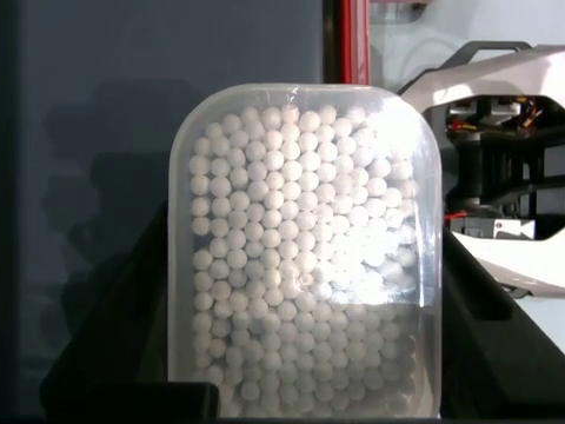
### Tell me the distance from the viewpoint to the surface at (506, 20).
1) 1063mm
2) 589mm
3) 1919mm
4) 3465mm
1) 1063mm

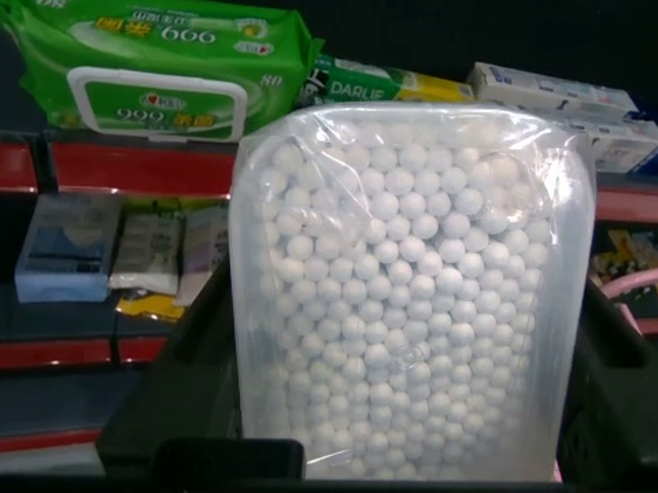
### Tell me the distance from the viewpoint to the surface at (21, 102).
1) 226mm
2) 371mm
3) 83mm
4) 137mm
2) 371mm

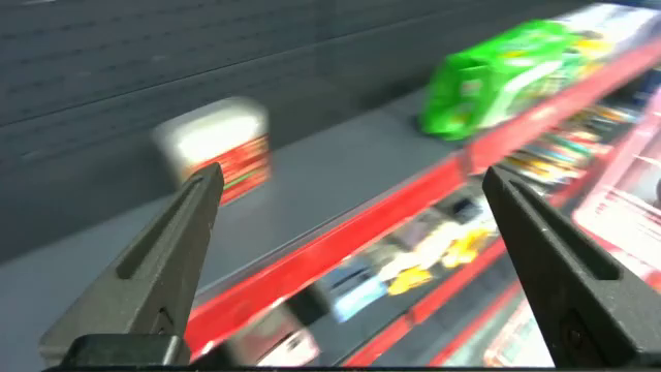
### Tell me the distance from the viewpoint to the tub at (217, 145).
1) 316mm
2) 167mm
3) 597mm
1) 316mm

